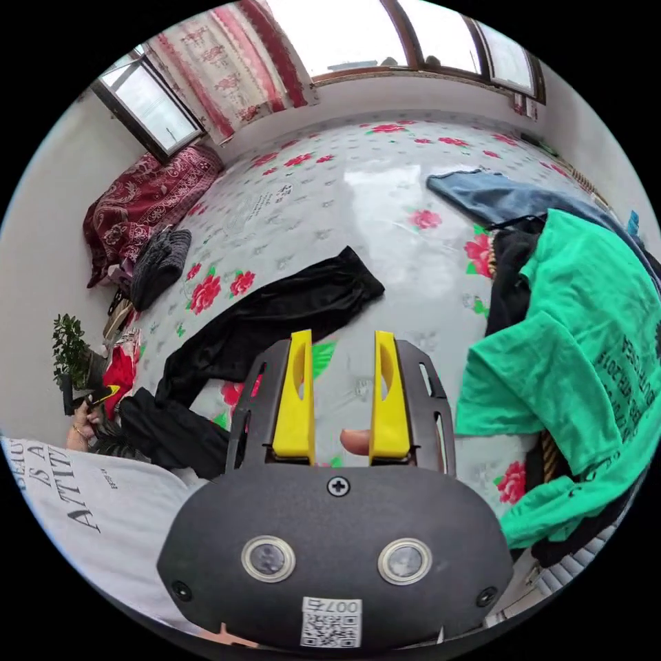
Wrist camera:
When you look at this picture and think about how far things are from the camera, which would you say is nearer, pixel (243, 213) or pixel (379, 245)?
The closer one is pixel (379, 245).
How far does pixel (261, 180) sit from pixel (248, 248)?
Around 597 mm.
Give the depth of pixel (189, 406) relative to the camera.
Its depth is about 423 mm.
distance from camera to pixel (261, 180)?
Approximately 795 mm.
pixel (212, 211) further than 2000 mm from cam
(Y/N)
N.
